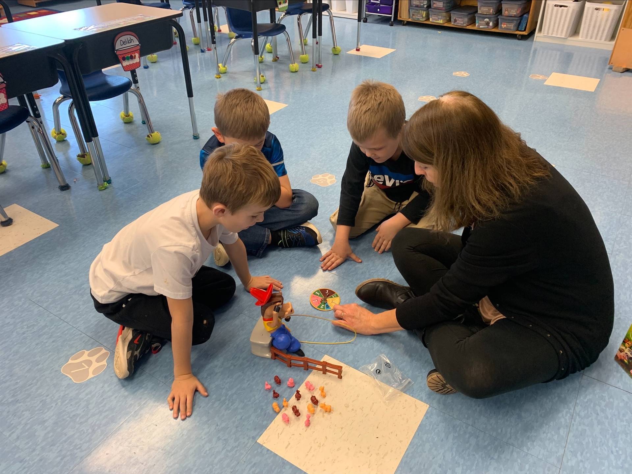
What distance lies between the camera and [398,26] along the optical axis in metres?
4.39

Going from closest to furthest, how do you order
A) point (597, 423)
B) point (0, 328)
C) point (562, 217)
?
point (562, 217) → point (597, 423) → point (0, 328)

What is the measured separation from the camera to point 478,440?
0.96m

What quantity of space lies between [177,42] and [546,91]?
116 inches

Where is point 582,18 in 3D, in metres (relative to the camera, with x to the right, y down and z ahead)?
(2.19, -1.80, 3.67)

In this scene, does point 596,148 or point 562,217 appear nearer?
point 562,217

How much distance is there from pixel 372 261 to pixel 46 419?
0.98 m

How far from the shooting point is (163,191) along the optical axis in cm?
184

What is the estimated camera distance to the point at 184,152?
2.16 metres

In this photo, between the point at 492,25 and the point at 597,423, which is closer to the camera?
the point at 597,423

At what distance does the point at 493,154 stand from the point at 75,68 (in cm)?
158

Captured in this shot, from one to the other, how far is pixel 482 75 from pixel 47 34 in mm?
2588

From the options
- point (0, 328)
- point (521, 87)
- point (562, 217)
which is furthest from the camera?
point (521, 87)

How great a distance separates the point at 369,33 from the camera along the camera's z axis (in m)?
4.16

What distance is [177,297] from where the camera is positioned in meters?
0.94

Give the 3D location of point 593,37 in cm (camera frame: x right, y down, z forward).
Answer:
(225, -162, 362)

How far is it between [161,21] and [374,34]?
2662 millimetres

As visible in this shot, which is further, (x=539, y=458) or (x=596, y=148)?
(x=596, y=148)

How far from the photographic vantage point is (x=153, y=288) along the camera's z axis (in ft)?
3.41

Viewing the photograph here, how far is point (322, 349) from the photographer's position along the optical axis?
117cm

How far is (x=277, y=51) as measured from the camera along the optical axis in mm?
3711

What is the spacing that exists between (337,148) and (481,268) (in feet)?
4.57

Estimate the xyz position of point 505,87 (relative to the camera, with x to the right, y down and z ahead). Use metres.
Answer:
(1.22, -0.97, 2.87)
